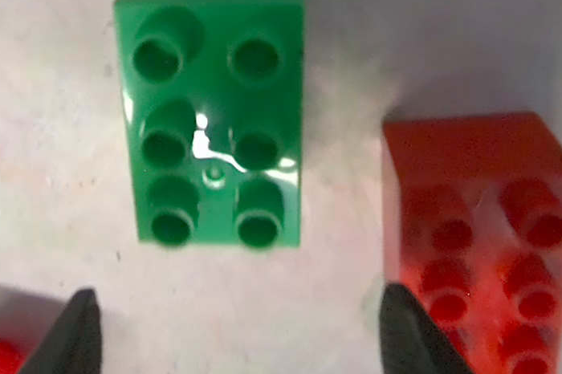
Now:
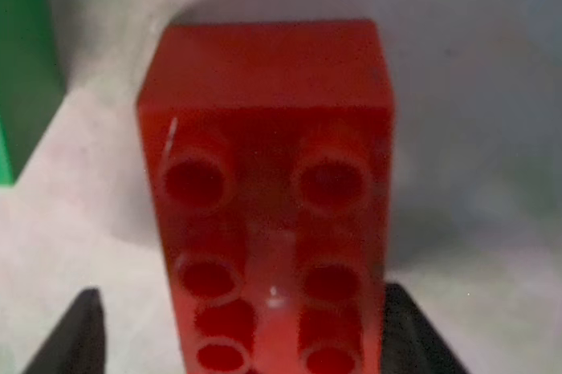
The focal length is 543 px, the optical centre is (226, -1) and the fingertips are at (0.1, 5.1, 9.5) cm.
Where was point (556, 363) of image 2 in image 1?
out of view
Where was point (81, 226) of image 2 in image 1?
[289, 283]
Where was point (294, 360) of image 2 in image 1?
[504, 370]
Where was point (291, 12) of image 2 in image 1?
[472, 109]
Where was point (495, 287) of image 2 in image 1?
out of view
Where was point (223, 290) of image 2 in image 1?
[459, 316]
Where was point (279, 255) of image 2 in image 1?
[495, 287]
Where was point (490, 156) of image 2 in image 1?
out of view
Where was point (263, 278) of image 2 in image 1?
[484, 305]
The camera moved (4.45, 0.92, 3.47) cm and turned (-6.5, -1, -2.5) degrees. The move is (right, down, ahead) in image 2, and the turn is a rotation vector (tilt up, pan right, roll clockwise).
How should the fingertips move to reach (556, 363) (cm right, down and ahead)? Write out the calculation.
Match in image 1: out of view, so can't triangulate
Depth by eye ~ 11.1 cm
Right of the camera ~ 6.8 cm
Down from the camera ~ 7.0 cm
Offset = (right, down, depth) - fingertips = (6.8, 7.0, 11.1) - (0.1, 5.1, 9.5) = (6.7, 1.9, 1.6) cm
Would the fingertips close on that exact spot? no
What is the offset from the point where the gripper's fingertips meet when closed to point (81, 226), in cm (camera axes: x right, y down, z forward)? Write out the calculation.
Match in image 1: (289, 283)
Lens distortion: small
Corrected for the turn = (289, 283) rotated by (6.5, 1, 2.5) degrees = (285, 212)
Shift in x = 285 - 81 = 204 px
Pixels from centre = 285 - 226 = 59 px
Depth = (focal length * move right - pixels from centre * move ahead) / shift = (543 * 4.45 - 59 * 3.47) / 204 = (2416.35 - 204.73) / 204 = 2211.62 / 204 = 10.8 cm
Right of the camera ~ -2.9 cm
Down from the camera ~ 4.3 cm
Offset = (right, down, depth) - fingertips = (-2.9, 4.3, 10.8) - (0.1, 5.1, 9.5) = (-3.0, -0.8, 1.3) cm
Would the fingertips close on that exact spot? no
